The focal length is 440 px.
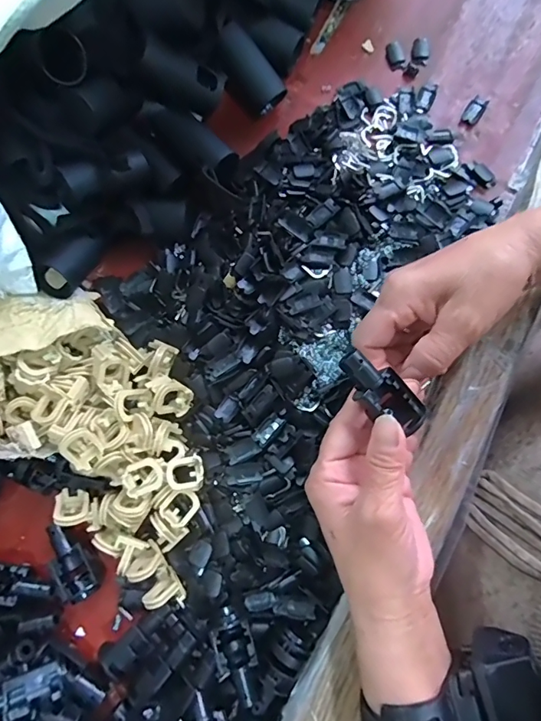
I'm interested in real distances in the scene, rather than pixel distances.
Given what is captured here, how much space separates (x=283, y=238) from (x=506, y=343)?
0.174m

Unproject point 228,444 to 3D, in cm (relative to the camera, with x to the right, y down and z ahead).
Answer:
(-2.9, 5.8, 30.4)

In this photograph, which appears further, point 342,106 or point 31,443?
point 342,106

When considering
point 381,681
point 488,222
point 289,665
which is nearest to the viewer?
point 381,681

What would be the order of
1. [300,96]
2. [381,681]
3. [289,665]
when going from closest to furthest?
1. [381,681]
2. [289,665]
3. [300,96]

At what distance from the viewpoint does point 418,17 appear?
14.83 inches

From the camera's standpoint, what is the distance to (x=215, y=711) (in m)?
0.276

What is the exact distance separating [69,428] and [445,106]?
1.238 ft

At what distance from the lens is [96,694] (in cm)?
28.4

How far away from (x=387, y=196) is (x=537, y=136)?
13.2 cm

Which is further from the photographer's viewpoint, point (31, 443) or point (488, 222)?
point (488, 222)

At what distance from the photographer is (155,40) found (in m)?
0.290

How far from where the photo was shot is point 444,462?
297 mm

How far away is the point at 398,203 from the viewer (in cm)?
33.4

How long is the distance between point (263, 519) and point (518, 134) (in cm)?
35.3

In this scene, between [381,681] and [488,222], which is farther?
[488,222]

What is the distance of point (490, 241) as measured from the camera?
23.8 centimetres

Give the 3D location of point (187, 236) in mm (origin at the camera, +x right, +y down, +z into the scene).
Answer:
(-64, -96, 341)

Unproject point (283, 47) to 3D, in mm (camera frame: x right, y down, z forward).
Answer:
(11, -251, 355)

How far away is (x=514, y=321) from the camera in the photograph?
0.313m

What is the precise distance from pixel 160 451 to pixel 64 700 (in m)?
0.167

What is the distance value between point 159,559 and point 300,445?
123 mm

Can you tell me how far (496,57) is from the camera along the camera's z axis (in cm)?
36.5
